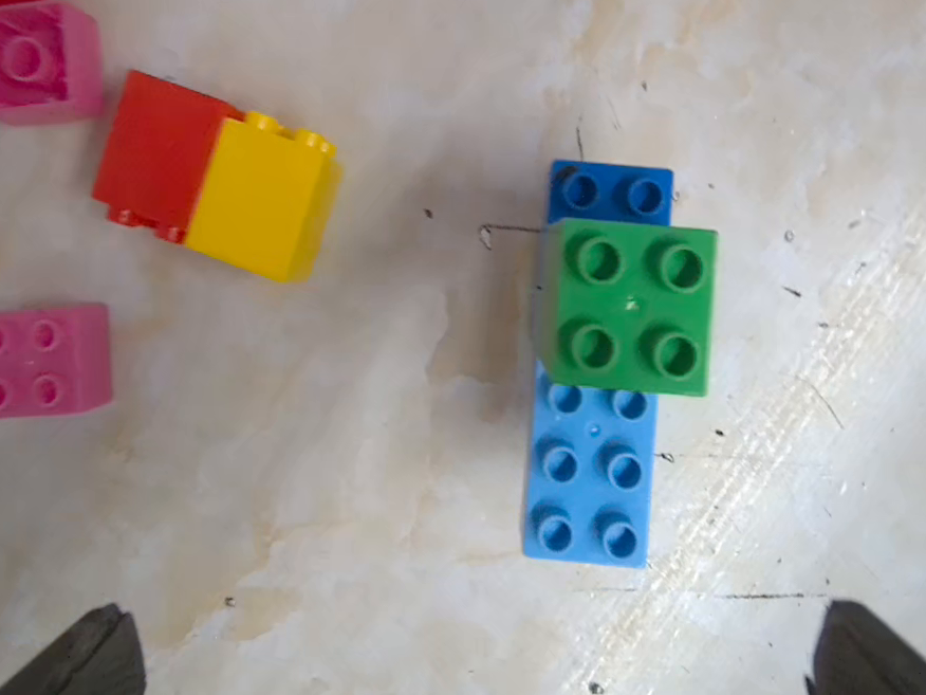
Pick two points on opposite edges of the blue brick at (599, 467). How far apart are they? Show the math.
Physical size: about 3.0 cm
Opposite edges: (529, 461), (651, 472)
Apparent size = sqrt((651 - 529)^2 + (472 - 461)^2) = 122 px
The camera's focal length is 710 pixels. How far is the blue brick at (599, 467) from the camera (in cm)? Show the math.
Distance from the camera = focal length * physical size / apparent size = 710 * 3.0 / 122 = 17.5 cm
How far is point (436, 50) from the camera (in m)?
0.241
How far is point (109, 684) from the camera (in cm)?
9.0
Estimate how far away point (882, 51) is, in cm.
23.7
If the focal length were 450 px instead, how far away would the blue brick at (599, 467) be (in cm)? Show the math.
Distance from the camera = focal length * physical size / apparent size = 450 * 3.0 / 122 = 11.1 cm
